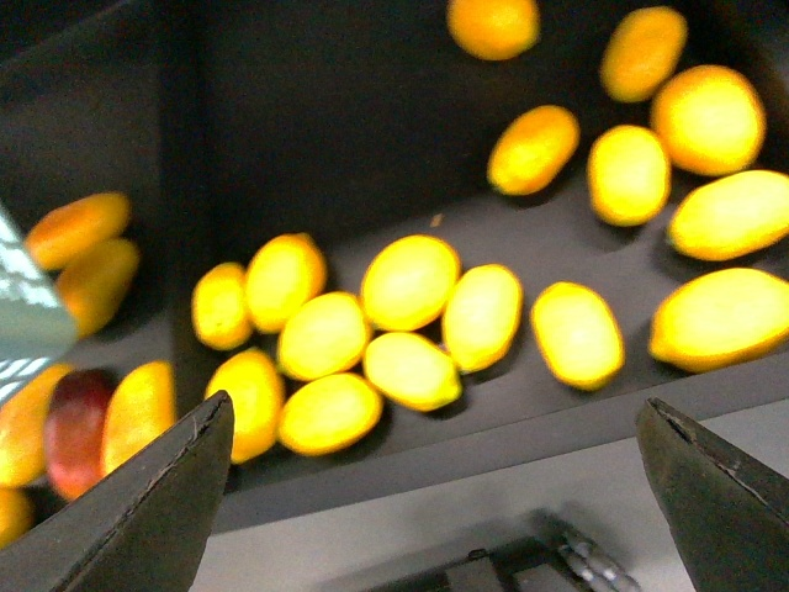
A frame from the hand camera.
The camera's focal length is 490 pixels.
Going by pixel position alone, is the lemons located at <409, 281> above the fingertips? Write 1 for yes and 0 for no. 1
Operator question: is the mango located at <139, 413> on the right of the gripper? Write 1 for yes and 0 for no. 0
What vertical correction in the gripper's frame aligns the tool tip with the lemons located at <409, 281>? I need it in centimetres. down by 10 cm
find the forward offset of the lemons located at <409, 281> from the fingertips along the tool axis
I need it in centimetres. roughly 25 cm
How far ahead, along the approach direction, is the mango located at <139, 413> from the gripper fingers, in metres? roughly 0.21 m
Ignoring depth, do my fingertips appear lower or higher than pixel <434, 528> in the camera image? higher
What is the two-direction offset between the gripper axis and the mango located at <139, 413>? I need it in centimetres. left by 21 cm, down by 20 cm
